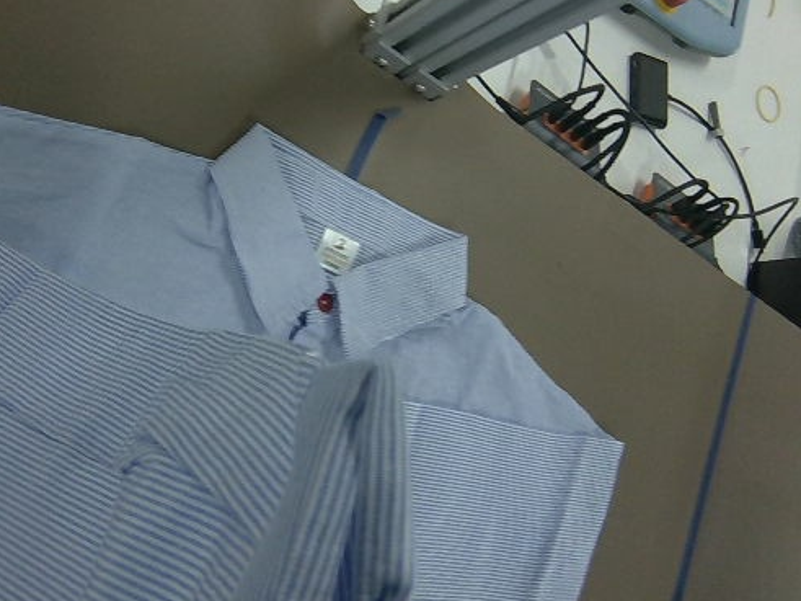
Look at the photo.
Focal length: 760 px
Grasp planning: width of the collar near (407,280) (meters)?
Looks like 0.108 meters.
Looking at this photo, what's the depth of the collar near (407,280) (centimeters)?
Looks like 49.2 centimeters.
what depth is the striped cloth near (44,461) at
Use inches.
The striped cloth near (44,461) sits about 15.1 inches away.
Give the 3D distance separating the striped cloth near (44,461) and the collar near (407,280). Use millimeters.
Estimated: 239 millimeters.
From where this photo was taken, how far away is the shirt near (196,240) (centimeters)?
That's 43.7 centimeters.
